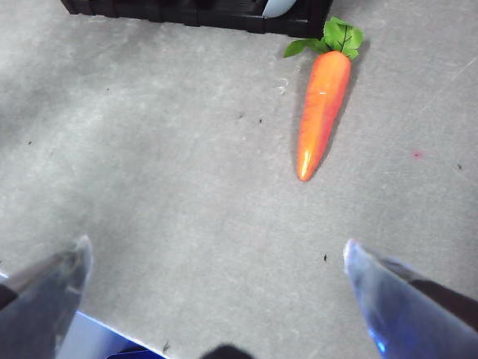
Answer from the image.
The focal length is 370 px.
To grab the carrot at <323, 109>, do I steer left or right?
Answer:
Right.
Determine if the end effector, advanced 300 mm along its pointing direction, would still be short of the carrot at <323, 109>.
Answer:
Nope
